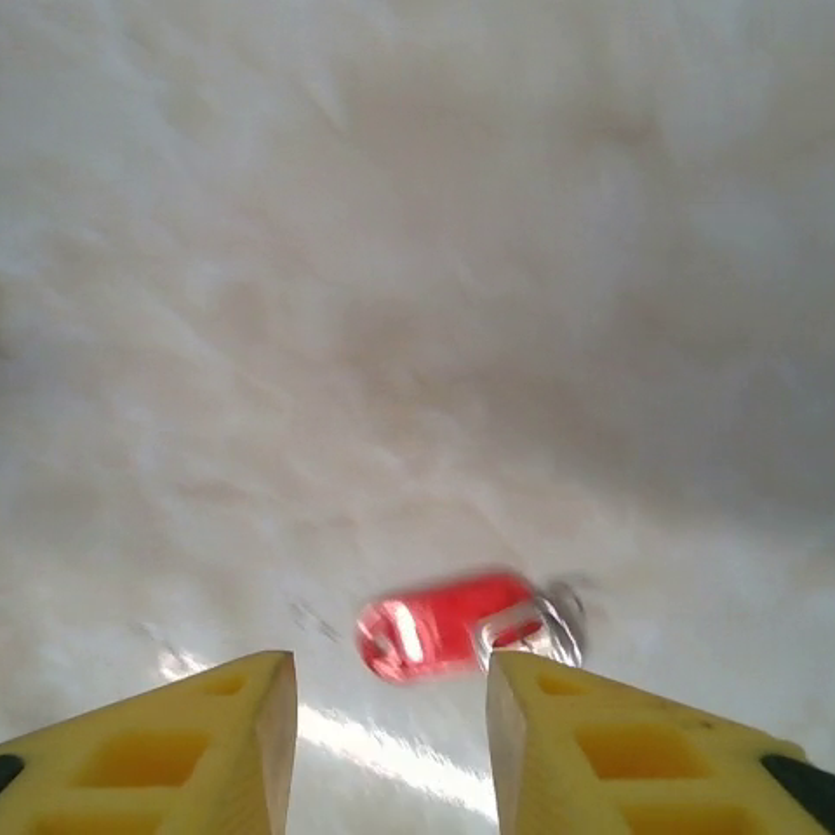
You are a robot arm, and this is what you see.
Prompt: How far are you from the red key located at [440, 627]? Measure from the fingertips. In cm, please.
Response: 8.9 cm

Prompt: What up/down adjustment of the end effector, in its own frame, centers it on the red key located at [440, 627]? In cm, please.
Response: 5.3 cm down

